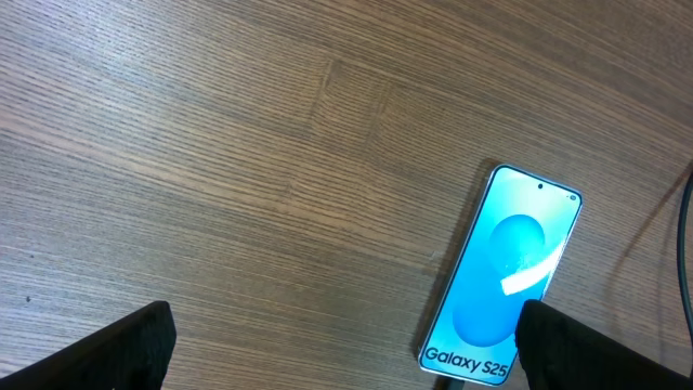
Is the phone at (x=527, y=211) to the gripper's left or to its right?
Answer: Right.
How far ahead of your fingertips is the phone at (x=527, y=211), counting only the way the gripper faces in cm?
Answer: 13.3 cm.
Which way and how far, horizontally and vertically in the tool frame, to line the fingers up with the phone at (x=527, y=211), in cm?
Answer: Right by 12.0 cm; down by 3.9 cm.
